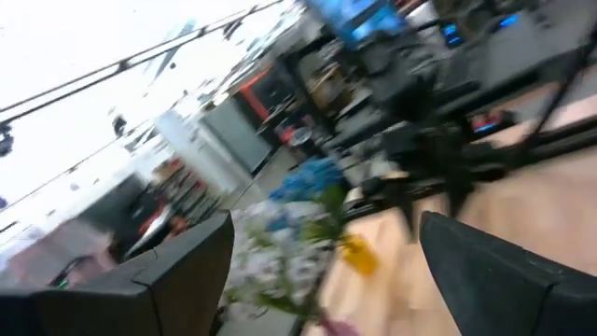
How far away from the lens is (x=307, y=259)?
39.6cm

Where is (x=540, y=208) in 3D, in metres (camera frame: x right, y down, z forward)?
(0.437, 0.069, 0.545)

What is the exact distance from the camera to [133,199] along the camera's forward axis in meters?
3.20

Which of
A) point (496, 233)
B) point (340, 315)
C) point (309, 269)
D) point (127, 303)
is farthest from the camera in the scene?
point (340, 315)

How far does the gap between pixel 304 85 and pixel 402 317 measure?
910mm

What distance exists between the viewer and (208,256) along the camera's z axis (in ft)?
0.27

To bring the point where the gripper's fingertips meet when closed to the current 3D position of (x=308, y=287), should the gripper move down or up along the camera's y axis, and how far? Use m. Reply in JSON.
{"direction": "down", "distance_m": 0.144}

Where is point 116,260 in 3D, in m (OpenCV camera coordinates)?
(-2.004, 0.974, 3.243)

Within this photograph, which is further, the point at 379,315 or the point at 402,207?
the point at 379,315

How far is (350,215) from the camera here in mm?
951

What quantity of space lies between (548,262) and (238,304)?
0.44 meters

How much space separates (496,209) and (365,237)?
33.3cm

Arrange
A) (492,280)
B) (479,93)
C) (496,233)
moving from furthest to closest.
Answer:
1. (479,93)
2. (496,233)
3. (492,280)

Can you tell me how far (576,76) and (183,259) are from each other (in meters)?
0.70

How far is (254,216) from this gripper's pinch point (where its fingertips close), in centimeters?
40.9

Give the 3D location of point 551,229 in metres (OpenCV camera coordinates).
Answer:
(0.421, 0.098, 0.502)

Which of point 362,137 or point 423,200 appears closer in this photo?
point 423,200

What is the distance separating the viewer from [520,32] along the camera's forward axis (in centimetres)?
106.2

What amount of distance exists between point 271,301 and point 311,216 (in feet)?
0.44

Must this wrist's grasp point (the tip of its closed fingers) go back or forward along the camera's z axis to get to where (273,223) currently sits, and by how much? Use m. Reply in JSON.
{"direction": "forward", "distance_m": 0.357}

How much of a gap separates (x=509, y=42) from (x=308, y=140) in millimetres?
1072

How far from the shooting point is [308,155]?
6.018 ft

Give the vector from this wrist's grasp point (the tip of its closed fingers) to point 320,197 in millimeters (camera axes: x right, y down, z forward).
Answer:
(30, 36, 523)

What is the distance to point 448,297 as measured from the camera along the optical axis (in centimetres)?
9.0

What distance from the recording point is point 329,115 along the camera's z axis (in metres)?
1.27

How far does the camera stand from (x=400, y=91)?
1.301 feet

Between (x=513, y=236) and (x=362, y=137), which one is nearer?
(x=513, y=236)
